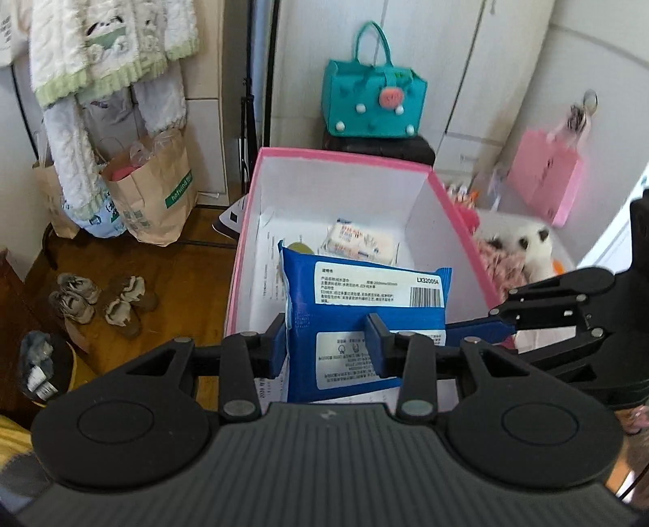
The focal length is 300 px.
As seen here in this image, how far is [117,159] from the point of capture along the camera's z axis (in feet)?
2.748

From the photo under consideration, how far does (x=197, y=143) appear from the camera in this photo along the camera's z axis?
43.18 inches

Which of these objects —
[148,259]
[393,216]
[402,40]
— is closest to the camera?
[393,216]

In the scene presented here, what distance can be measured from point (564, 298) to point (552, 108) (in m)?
1.173

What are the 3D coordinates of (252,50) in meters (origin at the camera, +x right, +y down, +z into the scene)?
(-0.284, -0.768, 0.950)

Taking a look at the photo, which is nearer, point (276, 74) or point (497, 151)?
point (276, 74)

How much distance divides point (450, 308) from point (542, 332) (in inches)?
7.40

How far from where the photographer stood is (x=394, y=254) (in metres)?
0.371

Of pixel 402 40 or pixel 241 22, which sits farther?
pixel 241 22

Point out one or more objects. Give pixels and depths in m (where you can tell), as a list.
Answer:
- pink bag (545,178): 0.860 m
- blue wet-wipe pack (361,315)
- teal handbag (371,101): 0.791 m
- pink box (454,217): 0.292 m
- pink floral cloth (503,267): 0.361 m
- white plush cat (531,251): 0.366 m

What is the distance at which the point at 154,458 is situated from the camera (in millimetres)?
38

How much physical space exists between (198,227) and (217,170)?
259 millimetres

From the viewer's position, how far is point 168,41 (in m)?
0.637

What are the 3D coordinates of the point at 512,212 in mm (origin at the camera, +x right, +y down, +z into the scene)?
(801, -166, 1124)

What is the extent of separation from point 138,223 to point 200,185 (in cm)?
43.5

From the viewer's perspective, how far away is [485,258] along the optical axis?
14.14 inches

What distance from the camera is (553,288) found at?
0.167m

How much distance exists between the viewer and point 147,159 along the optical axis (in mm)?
827
